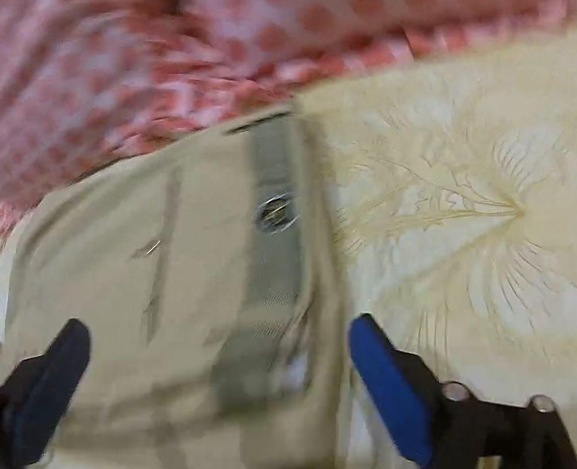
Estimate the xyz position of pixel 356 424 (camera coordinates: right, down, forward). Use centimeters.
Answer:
(3.3, 8.2, 13.7)

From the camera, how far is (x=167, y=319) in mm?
189

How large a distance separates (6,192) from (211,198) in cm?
43.9

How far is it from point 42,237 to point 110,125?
14.7 cm

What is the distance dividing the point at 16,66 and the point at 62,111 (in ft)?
0.303

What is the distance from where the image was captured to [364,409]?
140mm

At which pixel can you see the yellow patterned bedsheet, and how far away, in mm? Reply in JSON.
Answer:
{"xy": [508, 219], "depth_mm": 158}

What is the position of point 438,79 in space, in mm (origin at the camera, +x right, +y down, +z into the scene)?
(119, -114, 234)

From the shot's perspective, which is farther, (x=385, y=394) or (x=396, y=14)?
(x=396, y=14)

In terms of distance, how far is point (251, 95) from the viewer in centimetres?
30.3

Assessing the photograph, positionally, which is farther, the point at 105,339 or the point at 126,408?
the point at 105,339

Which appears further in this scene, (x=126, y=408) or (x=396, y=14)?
(x=396, y=14)

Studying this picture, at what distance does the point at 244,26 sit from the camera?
0.276 m

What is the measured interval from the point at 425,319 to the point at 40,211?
386 millimetres

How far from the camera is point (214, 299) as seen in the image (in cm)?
18.5

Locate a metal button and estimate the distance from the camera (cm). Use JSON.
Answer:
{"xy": [274, 210], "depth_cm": 20.3}

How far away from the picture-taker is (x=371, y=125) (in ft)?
0.782

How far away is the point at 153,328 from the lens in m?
0.188

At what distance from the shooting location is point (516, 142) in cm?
17.8
